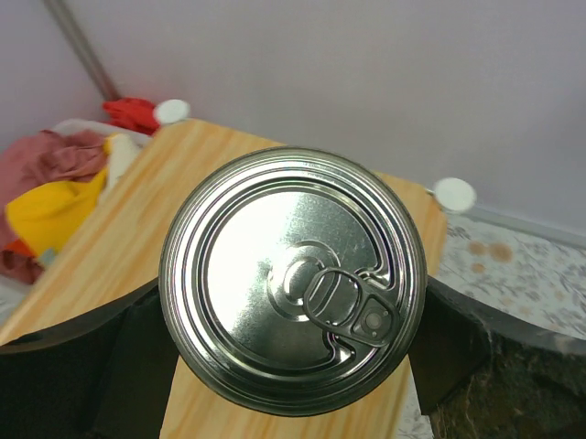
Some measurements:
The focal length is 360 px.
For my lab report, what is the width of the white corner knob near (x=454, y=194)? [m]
around 0.04 m
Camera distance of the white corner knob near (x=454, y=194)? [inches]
around 13 in
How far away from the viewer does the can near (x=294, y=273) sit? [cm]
around 12 cm
